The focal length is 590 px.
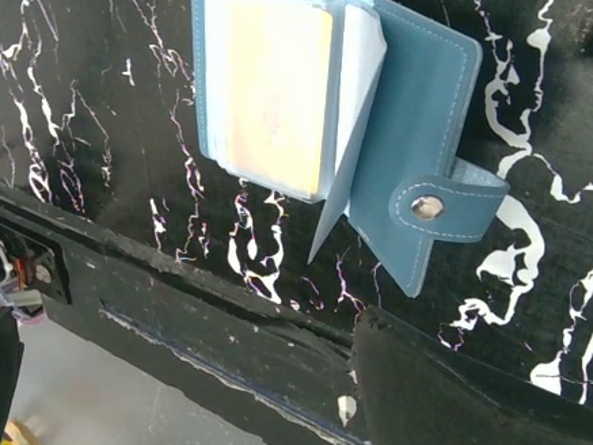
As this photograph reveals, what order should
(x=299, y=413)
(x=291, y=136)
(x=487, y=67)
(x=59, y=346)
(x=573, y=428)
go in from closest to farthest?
(x=573, y=428)
(x=487, y=67)
(x=291, y=136)
(x=299, y=413)
(x=59, y=346)

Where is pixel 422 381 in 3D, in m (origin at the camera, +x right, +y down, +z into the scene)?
(0.022, 0.028, 0.109)

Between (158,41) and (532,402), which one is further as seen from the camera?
(158,41)

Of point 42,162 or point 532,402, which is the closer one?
point 532,402

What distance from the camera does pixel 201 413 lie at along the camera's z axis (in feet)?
1.610

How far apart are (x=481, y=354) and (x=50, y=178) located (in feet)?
1.081

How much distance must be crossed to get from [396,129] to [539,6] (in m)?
0.060

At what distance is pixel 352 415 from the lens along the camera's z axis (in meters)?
0.388

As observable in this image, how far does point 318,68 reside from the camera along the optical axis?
0.255 meters

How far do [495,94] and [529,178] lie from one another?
36 mm

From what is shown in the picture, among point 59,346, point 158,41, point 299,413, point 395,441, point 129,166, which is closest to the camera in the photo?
point 395,441

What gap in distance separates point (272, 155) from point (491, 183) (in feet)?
0.377

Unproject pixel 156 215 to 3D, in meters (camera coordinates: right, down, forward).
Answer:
(-0.095, -0.005, 0.391)

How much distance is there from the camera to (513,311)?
0.283 metres

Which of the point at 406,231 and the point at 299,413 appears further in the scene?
the point at 299,413

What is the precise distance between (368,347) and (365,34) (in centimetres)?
14.1

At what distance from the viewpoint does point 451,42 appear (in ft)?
0.646

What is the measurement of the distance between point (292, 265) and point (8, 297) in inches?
15.85

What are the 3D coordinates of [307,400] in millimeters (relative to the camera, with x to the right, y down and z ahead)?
(6, 122, 407)

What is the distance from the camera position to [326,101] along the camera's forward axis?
0.261m

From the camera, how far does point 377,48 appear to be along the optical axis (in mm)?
231

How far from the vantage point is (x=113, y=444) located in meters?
0.656

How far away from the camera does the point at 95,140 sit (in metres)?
0.386
